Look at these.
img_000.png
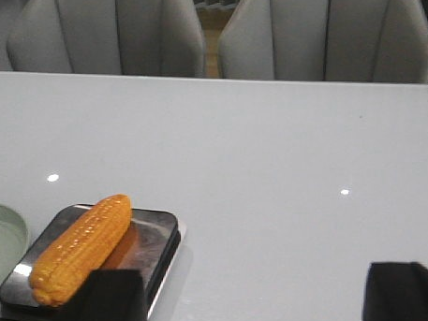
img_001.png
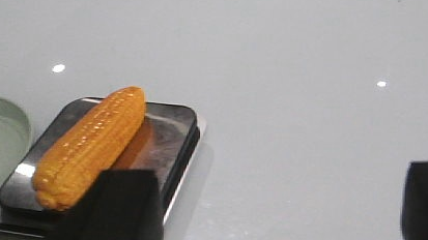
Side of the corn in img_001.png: left.
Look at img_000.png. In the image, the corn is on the left.
